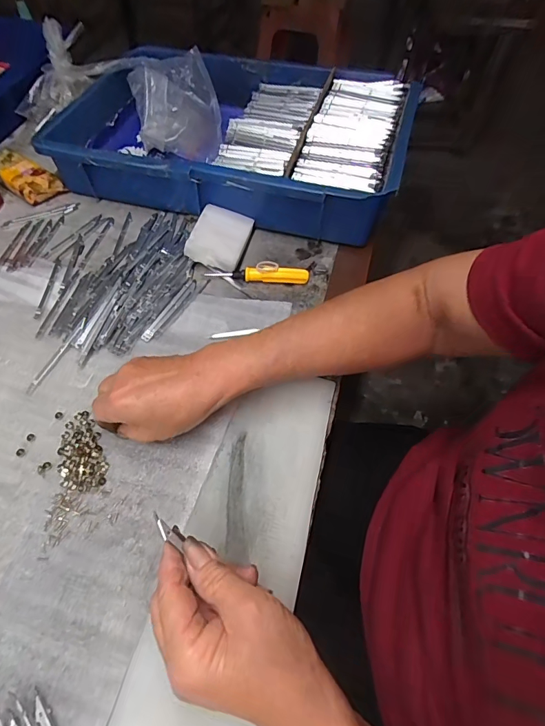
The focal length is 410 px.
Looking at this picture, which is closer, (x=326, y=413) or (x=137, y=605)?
(x=137, y=605)

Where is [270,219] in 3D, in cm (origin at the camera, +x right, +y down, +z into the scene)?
(-0.4, -16.6, 47.6)

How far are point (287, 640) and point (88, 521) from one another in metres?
0.184

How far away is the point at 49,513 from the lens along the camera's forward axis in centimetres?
31.4

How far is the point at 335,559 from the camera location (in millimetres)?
425

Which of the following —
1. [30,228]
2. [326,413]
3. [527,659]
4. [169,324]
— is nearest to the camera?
[527,659]

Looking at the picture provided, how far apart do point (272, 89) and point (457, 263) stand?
42.6cm

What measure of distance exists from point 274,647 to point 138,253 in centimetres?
40.5

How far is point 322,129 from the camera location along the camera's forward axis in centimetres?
49.0

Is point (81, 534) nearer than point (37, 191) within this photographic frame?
Yes

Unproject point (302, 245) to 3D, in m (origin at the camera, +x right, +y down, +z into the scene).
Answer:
(0.033, -0.139, 0.492)

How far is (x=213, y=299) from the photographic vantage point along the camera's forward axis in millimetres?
441

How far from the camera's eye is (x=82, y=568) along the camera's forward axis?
29.7 centimetres

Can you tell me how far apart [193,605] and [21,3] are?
1.991 m

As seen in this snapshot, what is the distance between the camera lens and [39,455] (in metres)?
0.338

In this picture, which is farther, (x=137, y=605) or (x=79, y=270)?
(x=79, y=270)

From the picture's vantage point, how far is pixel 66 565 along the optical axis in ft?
0.974

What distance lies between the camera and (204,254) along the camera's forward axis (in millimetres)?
449

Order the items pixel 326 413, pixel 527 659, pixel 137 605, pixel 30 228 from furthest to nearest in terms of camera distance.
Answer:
pixel 30 228 > pixel 326 413 > pixel 137 605 > pixel 527 659

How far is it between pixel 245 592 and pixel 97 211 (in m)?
0.480

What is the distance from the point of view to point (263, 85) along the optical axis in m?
0.579

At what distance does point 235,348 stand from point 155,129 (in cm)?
36.8

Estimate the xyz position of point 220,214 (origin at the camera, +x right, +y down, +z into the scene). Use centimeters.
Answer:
(-6.3, -17.4, 48.0)
